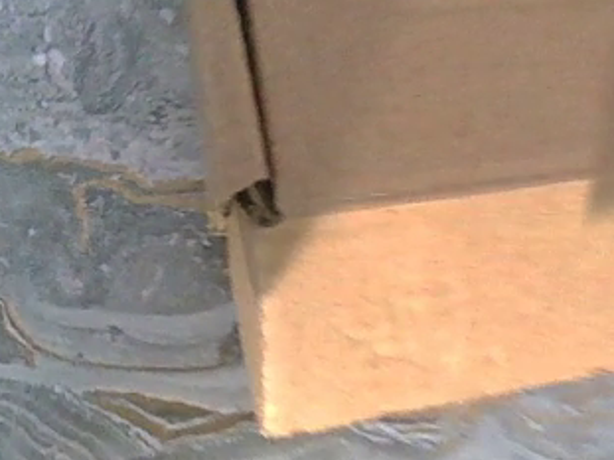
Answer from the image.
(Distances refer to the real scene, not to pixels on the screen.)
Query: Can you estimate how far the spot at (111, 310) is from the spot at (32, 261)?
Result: 1.6 centimeters
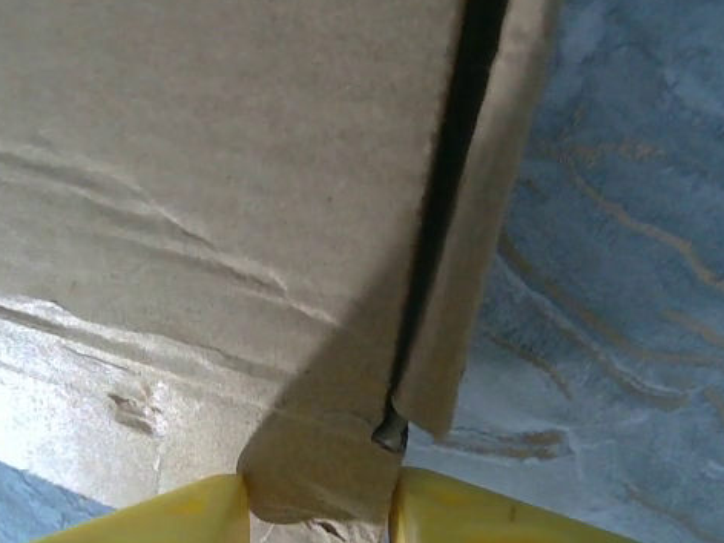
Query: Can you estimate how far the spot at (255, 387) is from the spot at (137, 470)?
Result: 3.1 centimeters
